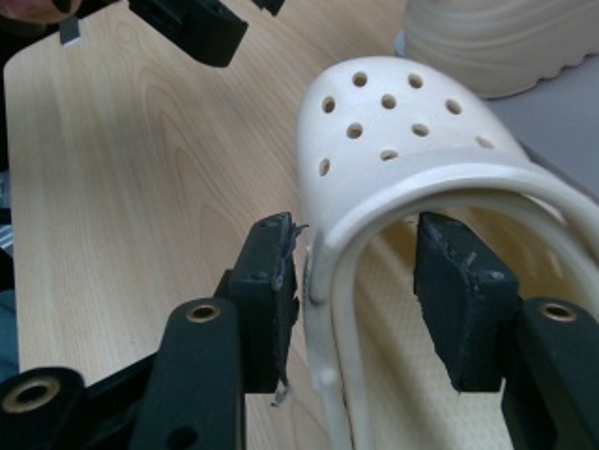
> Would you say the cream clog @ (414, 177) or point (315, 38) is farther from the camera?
Point (315, 38).
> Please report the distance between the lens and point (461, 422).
15.5 centimeters.
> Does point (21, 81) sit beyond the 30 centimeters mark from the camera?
Yes.
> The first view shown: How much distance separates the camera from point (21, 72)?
40.7 centimeters.
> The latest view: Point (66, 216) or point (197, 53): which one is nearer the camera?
Point (197, 53).
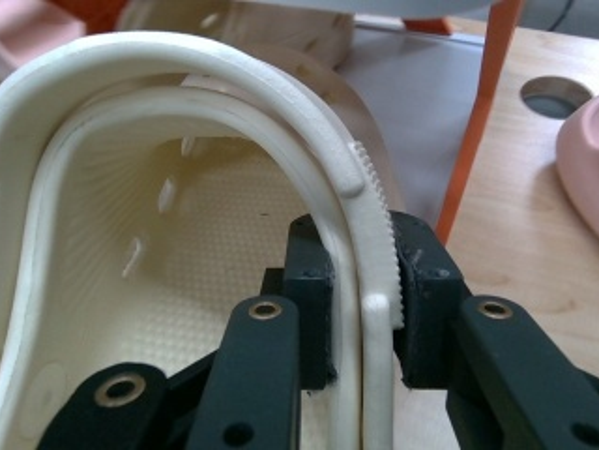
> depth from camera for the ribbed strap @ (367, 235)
8.3 centimeters.
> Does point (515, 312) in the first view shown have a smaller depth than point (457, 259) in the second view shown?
Yes.
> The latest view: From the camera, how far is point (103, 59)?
8.5 centimeters.
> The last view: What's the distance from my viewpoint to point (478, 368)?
6.2 centimeters.
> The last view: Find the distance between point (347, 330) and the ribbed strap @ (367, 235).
2.0 centimeters.
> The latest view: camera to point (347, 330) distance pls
8.3 centimeters.
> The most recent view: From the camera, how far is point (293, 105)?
8.1 centimeters.
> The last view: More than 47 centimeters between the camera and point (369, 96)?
No.
